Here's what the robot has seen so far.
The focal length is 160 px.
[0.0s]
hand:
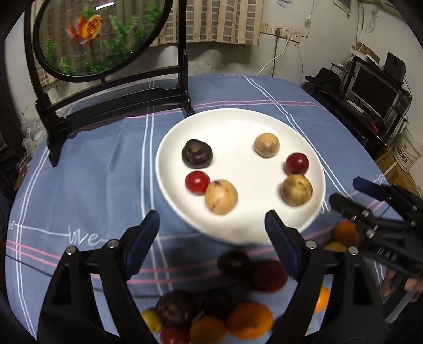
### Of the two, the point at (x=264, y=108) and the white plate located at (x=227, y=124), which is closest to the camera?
That would be the white plate located at (x=227, y=124).

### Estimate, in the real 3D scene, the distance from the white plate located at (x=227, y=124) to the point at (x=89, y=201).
I get 273 millimeters.

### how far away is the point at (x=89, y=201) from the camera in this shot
193 millimeters, roughly.

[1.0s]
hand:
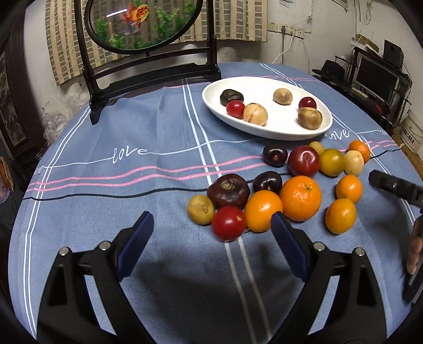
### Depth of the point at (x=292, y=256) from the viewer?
73 millimeters, roughly.

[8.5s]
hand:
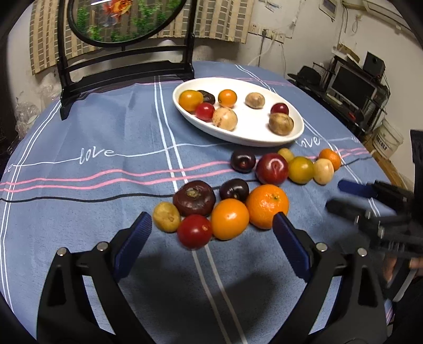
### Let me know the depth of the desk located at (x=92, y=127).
It's 226 millimeters away.

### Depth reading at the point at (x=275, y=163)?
Depth: 179 millimeters.

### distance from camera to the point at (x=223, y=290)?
About 113 millimeters from the camera.

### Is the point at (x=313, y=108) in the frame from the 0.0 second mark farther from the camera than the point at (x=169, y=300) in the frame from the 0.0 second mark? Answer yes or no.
yes

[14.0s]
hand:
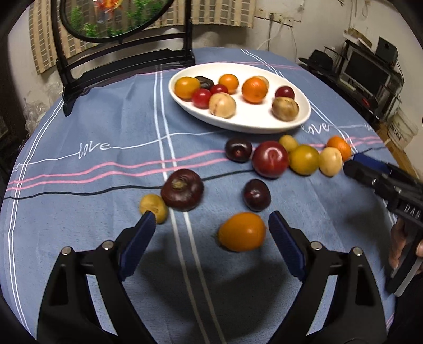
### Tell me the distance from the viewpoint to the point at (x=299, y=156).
I'd say 172 millimeters.

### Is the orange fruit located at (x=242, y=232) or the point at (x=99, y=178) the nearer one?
The orange fruit located at (x=242, y=232) is closer to the camera.

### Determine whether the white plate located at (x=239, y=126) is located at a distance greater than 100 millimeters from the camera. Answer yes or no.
yes

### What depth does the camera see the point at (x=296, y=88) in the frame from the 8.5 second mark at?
479 millimeters, roughly.

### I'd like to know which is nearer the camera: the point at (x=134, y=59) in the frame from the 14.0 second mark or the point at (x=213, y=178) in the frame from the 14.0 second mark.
The point at (x=213, y=178) in the frame from the 14.0 second mark, I think.

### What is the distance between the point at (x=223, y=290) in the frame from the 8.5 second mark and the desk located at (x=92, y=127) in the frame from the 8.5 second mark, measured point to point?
About 306 millimeters, straight-line.

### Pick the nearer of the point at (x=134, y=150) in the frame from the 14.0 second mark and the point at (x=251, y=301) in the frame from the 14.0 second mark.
Closer: the point at (x=251, y=301) in the frame from the 14.0 second mark

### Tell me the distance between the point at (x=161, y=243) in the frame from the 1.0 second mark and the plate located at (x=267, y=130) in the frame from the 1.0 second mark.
About 177 millimeters.

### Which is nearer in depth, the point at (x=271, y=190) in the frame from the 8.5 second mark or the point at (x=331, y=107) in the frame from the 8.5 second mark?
The closer one is the point at (x=271, y=190) in the frame from the 8.5 second mark.

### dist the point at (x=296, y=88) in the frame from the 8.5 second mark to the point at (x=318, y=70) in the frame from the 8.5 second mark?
roughly 1040 millimeters

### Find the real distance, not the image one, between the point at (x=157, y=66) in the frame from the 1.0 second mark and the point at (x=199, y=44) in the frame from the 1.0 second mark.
Straight line: 310 millimeters.

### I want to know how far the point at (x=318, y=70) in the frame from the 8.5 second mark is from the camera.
Around 1031 millimeters.

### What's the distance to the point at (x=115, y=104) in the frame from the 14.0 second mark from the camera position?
It's about 252 millimeters away.

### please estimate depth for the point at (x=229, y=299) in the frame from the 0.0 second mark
Maybe 120 millimeters.

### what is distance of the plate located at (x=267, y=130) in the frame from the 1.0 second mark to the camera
Roughly 194 millimeters.

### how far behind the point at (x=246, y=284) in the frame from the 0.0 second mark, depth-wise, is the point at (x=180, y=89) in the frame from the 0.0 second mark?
About 175 millimeters.

